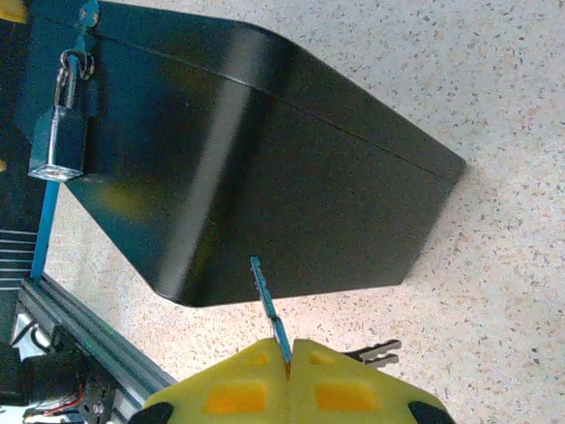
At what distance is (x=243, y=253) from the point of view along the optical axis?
12.2cm

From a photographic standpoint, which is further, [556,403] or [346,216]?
[556,403]

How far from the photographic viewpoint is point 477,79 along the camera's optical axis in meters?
0.23

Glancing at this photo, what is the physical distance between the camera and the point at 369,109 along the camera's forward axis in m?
0.14

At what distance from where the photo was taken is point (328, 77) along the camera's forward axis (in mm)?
115

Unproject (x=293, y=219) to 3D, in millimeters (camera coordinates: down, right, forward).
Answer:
(3, 4, 133)

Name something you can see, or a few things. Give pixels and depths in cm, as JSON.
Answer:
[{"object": "key", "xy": [268, 298], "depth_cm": 9.9}, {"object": "padlock", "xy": [55, 143], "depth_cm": 15.5}]

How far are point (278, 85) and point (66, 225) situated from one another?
2.085 ft

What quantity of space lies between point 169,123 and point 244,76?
34 millimetres

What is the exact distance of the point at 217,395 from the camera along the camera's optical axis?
69mm

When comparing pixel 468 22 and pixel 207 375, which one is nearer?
pixel 207 375

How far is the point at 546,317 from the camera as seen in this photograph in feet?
0.63

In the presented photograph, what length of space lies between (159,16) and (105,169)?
6.1 centimetres

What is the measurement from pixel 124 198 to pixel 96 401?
0.44 m

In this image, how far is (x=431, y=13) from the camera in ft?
0.84

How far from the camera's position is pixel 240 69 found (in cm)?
10.3

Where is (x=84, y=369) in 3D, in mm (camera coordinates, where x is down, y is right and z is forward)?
(210, -264, 498)

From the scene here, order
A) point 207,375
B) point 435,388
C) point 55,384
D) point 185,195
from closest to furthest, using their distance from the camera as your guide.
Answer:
point 207,375
point 185,195
point 435,388
point 55,384
